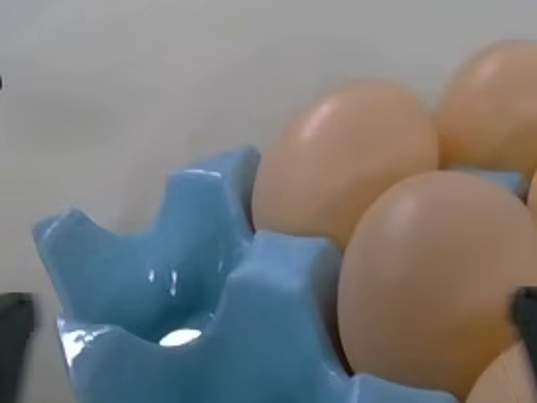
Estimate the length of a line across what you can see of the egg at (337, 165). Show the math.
Real span ≈ 4.9 cm
Opposite edges: (264, 227), (417, 98)
Span in pixels = sqrt((417 - 264)^2 + (227 - 98)^2) = 200 px
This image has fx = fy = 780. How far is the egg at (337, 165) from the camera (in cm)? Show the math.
Distance = focal length * real span / span in pixels = 780 * 4.9 / 200 = 19.1 cm
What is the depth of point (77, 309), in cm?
17.8
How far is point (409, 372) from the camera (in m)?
0.138
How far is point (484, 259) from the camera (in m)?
0.137
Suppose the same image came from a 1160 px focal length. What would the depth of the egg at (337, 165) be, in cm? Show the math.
Distance = focal length * real span / span in pixels = 1160 * 4.9 / 200 = 28.4 cm
